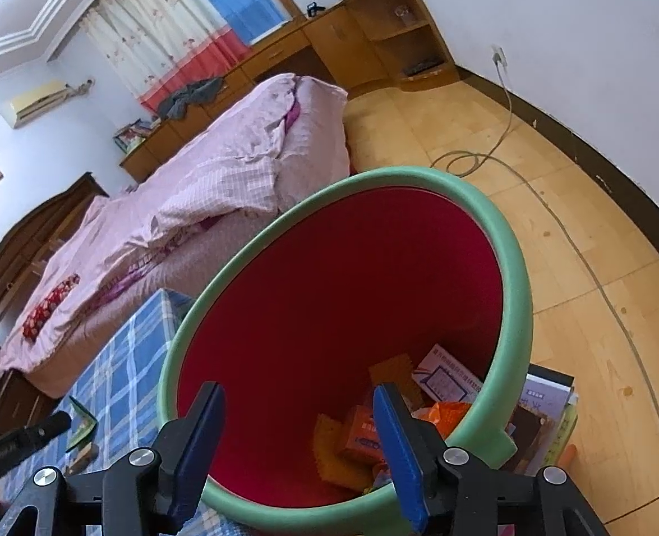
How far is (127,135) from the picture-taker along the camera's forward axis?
3.099 meters

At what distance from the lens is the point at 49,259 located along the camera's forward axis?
1.943 m

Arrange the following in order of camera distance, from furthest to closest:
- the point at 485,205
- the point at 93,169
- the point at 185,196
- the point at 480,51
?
the point at 93,169 → the point at 480,51 → the point at 185,196 → the point at 485,205

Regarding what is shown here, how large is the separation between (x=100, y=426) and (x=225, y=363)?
0.178m

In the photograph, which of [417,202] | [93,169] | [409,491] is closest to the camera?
[409,491]

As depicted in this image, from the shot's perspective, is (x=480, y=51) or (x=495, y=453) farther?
(x=480, y=51)

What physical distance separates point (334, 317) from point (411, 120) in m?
1.783

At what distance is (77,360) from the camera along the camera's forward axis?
1.115 metres

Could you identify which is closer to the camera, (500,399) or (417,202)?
(500,399)

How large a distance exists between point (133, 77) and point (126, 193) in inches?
51.08

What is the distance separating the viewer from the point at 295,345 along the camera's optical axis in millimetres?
330

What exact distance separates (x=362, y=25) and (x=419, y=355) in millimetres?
2455

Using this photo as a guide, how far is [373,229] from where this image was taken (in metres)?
0.281

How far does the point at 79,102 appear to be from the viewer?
8.931 feet

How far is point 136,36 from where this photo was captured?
8.003 feet

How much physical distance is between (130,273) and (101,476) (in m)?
1.002

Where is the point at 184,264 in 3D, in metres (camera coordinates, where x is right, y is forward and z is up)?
(-0.362, 0.817, 0.013)

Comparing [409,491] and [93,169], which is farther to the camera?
[93,169]

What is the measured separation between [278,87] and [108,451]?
170.4cm

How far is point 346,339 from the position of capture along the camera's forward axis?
368 mm

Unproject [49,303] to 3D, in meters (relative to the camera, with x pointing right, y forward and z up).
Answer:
(-1.335, 1.255, -0.139)

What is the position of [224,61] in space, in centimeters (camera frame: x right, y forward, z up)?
(-92.3, 270.0, 194.0)

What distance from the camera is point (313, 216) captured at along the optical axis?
0.286m
